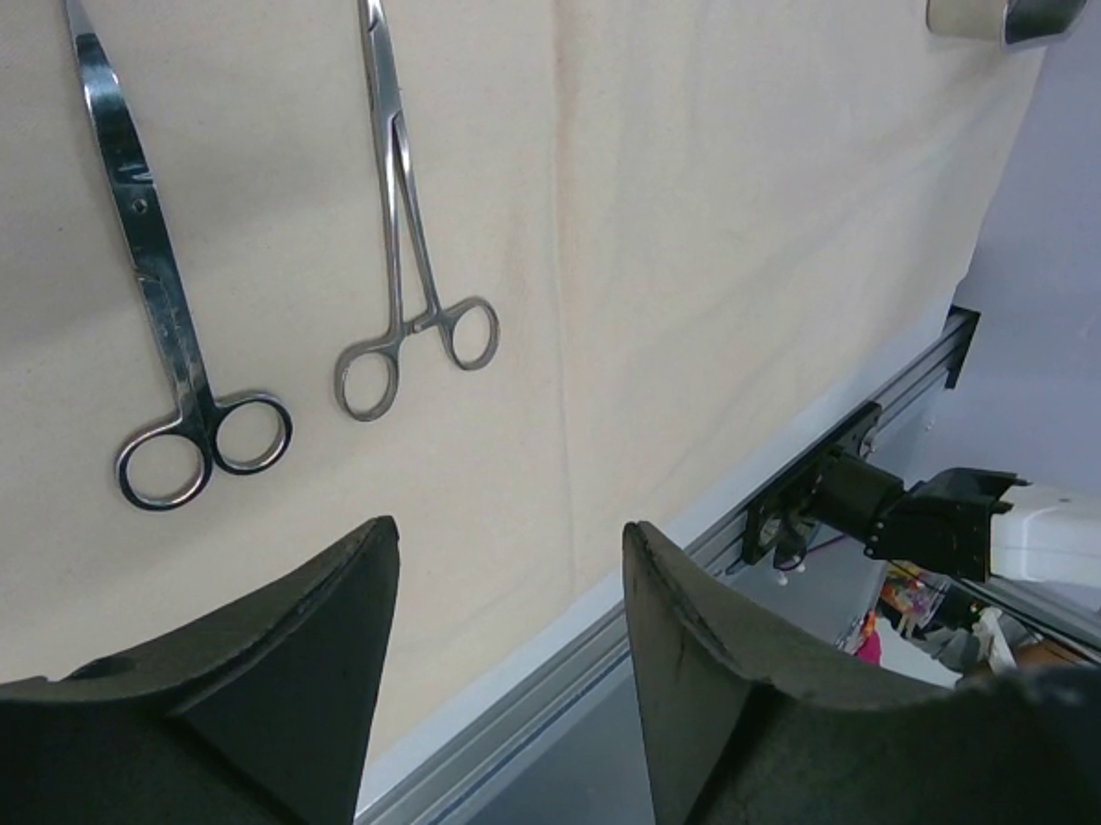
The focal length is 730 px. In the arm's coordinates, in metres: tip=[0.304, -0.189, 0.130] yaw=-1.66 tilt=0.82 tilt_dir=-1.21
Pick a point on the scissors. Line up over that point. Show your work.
Scissors: pixel (199, 415)
Spot straight below the gripper: (265, 362)
Error right in the picture ≈ -0.022 m
Error up in the picture ≈ -0.009 m
Picture right, in the arm's axes = (cos(yaw), sin(yaw)) = (cos(-1.66), sin(-1.66)) = (-0.089, -0.996)
Picture up, in the arm's axes = (-sin(yaw), cos(yaw)) = (0.996, -0.089)
Move = error right × picture right + error up × picture up = -0.022 × (-0.089, -0.996) + (-0.009) × (0.996, -0.089) = (-0.007, 0.023) m
Goal = tip + move = (0.304, -0.189) + (-0.007, 0.023) = (0.297, -0.166) m
Distance to move = √((-0.007)² + 0.023²) = 0.024 m
Lined up to begin with (within 0.02 m)? 0.024 ≥ 0.02, so no
